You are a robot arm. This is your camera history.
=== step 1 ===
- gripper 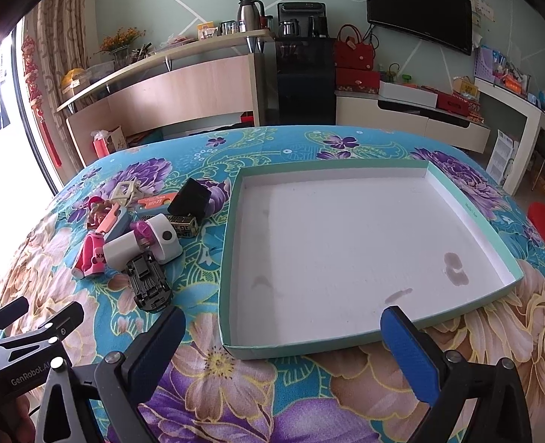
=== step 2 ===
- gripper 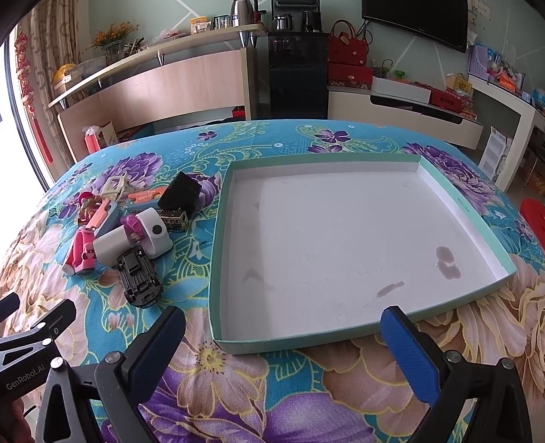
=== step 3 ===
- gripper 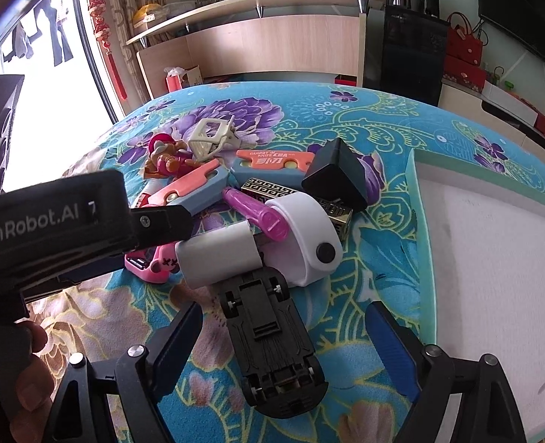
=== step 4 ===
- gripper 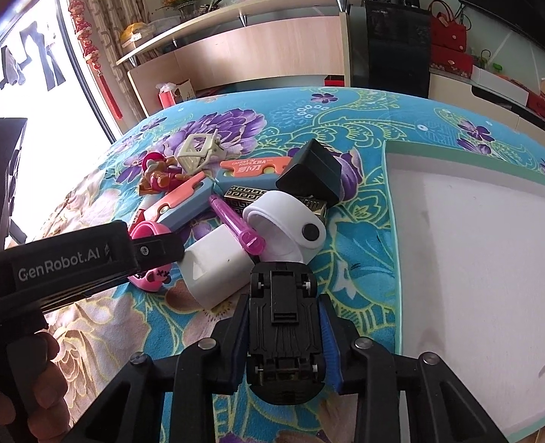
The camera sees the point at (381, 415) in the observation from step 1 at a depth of 10 centimeters.
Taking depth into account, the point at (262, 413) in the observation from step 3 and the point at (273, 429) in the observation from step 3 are 2 centimeters apart.
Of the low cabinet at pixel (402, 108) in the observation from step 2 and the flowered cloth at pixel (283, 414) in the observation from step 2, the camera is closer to the flowered cloth.
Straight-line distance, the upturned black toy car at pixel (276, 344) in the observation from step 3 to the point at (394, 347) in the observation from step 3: 5 centimeters.
